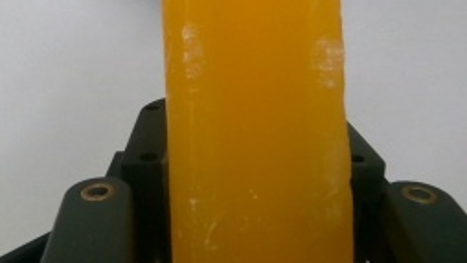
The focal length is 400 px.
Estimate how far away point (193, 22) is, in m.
0.076
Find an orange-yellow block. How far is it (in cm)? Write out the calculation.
Pixel: (260, 153)
Edge pixels: (170, 144), (346, 137)
Span in pixels = √((346 − 170)² + (144 − 137)²) = 176 px
Physical span ≈ 3.4 cm
Depth = focal length × physical span ÷ span in pixels = 400 × 3.4 ÷ 176 = 7.7 cm
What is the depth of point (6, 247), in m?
0.210
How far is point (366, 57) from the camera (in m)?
0.234
